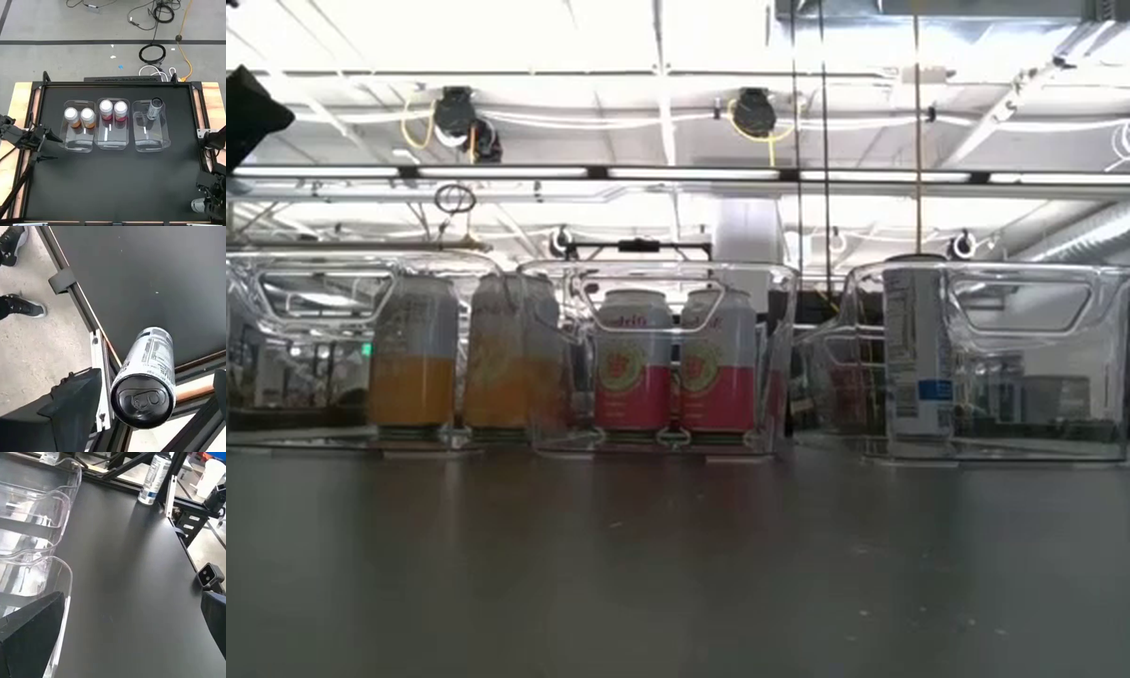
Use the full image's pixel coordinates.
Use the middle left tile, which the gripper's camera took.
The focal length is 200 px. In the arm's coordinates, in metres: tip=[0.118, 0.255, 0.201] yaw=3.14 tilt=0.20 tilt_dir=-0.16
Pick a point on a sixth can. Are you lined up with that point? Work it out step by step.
Sixth can: pixel (147, 376)
Going straight down, the gripper lands at: (174, 309)
Offset right in the image ≈ -0.014 m
Offset up in the image ≈ -0.028 m
Image right, in the arm's axes = (cos(yaw), sin(yaw)) = (cos(3.14), sin(3.14)) = (-1.000, 0.002)
Image up, in the arm's axes = (-sin(yaw), cos(yaw)) = (-0.002, -1.000)
Move = offset right · image right + offset up · image up = -0.014 · (-1.000, 0.002) + (-0.028) · (-0.002, -1.000) = (0.014, 0.028) m
Goal = tip + move = (0.118, 0.255) + (0.014, 0.028) = (0.132, 0.283) m
Length of the move = √(0.014² + 0.028²) = 0.031 m
Lined up (within 0.02 m)? 0.031 ≥ 0.02, so no
